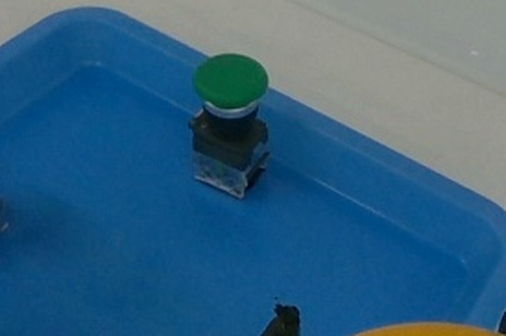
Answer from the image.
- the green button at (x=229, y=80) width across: 3.6 centimetres
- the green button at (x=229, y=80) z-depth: 37.3 centimetres
